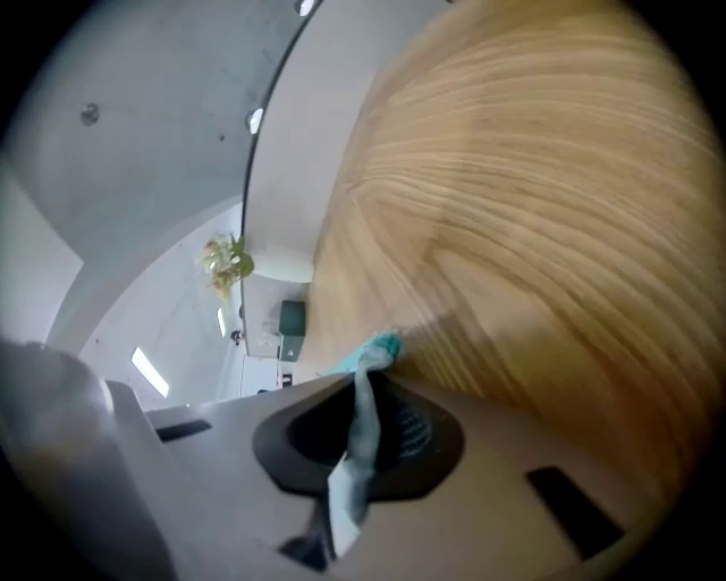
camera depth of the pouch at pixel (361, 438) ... 7.8cm.
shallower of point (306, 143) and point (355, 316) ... Point (355, 316).
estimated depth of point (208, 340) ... 377.2cm.
